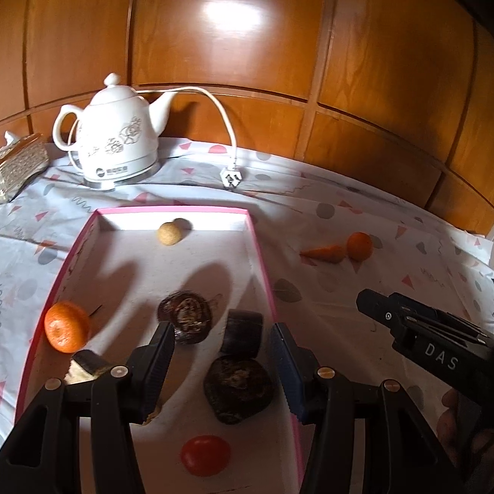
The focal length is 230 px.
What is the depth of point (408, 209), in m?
0.416
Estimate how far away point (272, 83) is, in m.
0.339
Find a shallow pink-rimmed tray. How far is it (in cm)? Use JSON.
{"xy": [116, 266], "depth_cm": 22.6}
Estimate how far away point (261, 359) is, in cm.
17.1
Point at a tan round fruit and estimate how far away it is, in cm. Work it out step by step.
Position in the image: (169, 234)
Endpoints: (160, 226), (177, 242)
Size in pixels = √((177 - 160)² + (242 - 226)²) = 23 px
Physical size ≈ 2.5 cm
Distance = focal length × physical size / size in pixels = 230 × 2.5 / 23 = 25.0 cm
